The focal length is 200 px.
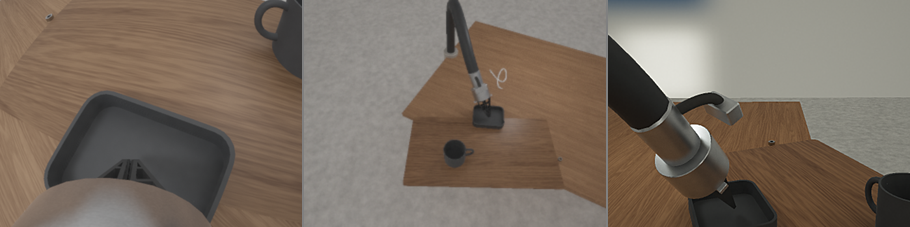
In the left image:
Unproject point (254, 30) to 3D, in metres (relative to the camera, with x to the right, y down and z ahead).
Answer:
(0.151, -0.120, 0.244)

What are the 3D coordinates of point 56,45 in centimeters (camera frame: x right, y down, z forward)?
(-16.0, -11.5, 29.4)

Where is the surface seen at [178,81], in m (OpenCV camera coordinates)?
(0.032, -0.037, 0.221)

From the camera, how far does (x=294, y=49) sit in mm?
178

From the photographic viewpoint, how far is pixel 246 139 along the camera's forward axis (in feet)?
0.58

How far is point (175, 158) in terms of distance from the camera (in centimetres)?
17.9

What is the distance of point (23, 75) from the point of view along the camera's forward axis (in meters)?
0.28

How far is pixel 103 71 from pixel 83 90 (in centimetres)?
3.5

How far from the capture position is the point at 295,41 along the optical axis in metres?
0.17

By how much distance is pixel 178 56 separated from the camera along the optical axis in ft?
0.78

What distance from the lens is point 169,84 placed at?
0.22m

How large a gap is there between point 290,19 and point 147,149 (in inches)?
8.31

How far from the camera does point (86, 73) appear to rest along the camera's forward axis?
0.25 m

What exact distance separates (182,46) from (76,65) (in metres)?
0.15

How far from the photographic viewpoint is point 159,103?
0.21 m

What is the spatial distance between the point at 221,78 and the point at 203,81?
0.82 inches

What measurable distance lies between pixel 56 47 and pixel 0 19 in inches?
15.44
